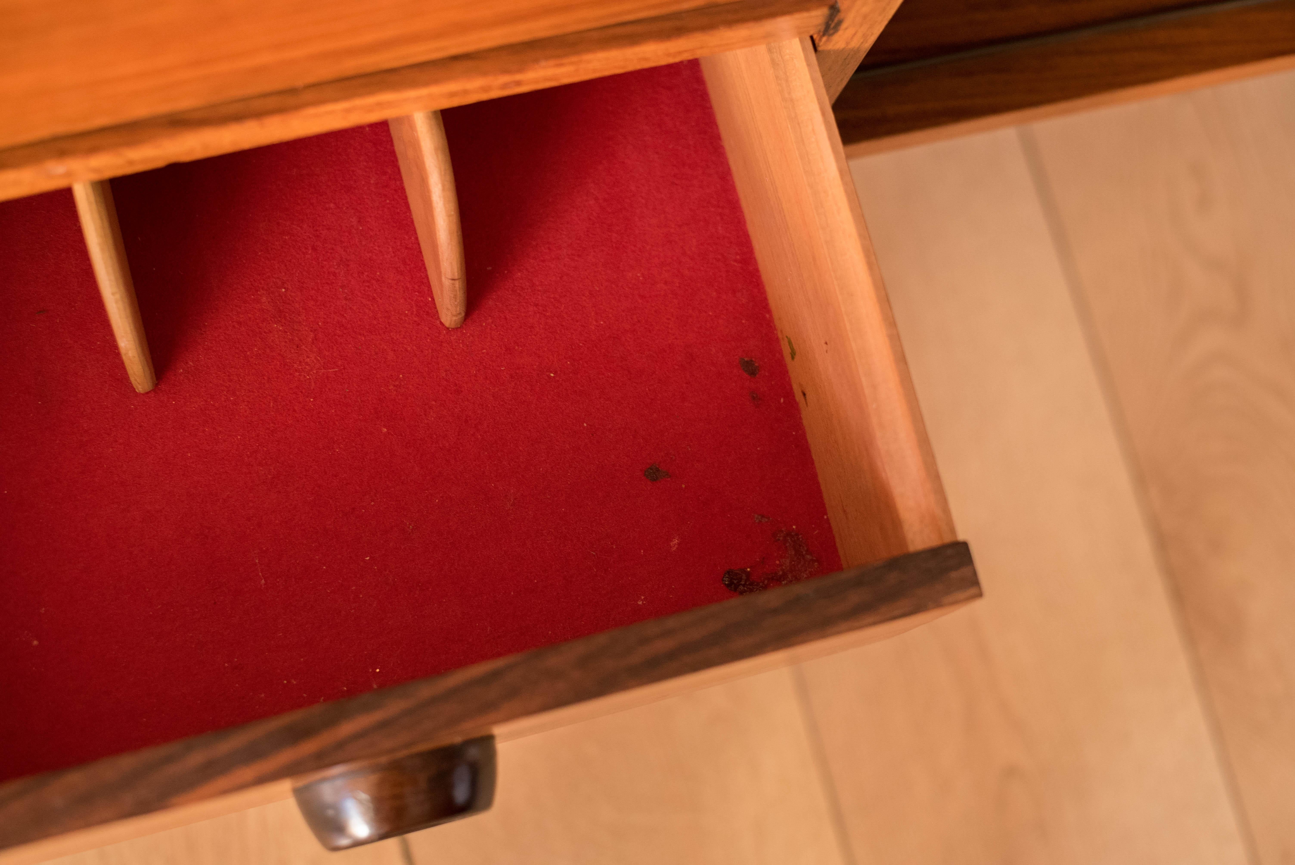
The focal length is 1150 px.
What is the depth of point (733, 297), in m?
0.531
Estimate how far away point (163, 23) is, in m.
0.359
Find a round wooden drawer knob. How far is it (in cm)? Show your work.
Position in the image: (399, 793)
Edge pixels: (303, 816), (492, 769)
Size in the image = sqrt((492 - 303)^2 + (816 - 769)^2) = 195 px
True size: about 7.0 cm
Distance from the camera = focal length * true size / size in the image = 1150 * 7.0 / 195 = 41.3 cm
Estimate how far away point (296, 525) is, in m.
0.488
